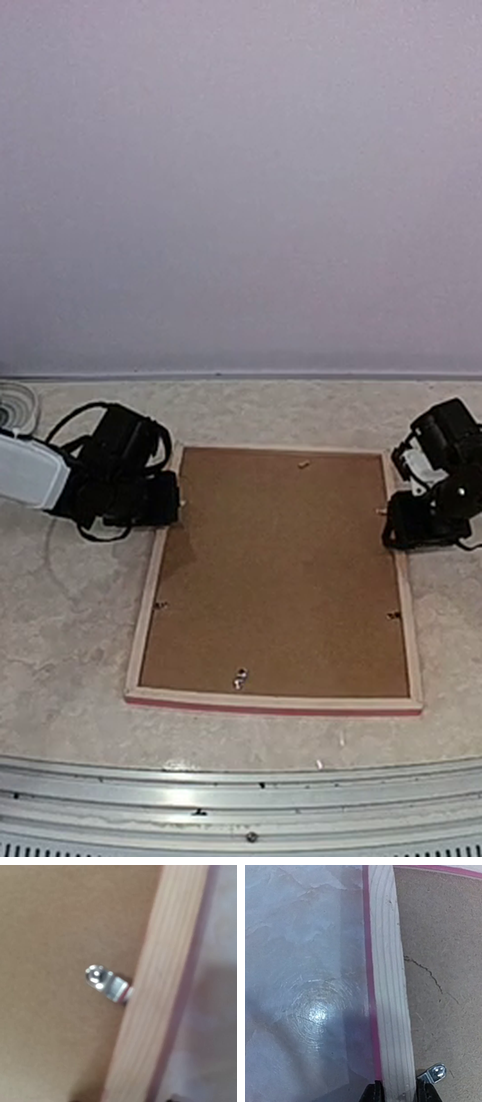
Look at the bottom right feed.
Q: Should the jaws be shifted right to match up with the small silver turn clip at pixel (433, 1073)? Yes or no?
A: Yes
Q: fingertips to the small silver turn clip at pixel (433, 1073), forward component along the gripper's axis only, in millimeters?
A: 12 millimeters
